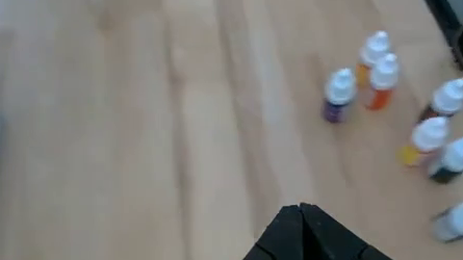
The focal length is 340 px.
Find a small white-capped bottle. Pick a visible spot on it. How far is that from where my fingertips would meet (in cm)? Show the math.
Where the fingertips would meet: at (296, 213), depth: about 11.0 cm
Small white-capped bottle: at (432, 130), depth: about 20.1 cm
Ahead = object depth - fingertip depth = 20.1 - 11.0 = 9.1 cm
Right of the fingertips: about 9.0 cm
Down from the fingertips: about -3.4 cm
Distance = sqrt(ahead^2 + right^2 + down^2) = sqrt(9.1^2 + 9.0^2 + (-3.4)^2) = 13.2 cm
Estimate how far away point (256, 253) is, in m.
0.07
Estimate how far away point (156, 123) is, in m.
0.26
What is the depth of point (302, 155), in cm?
24.5
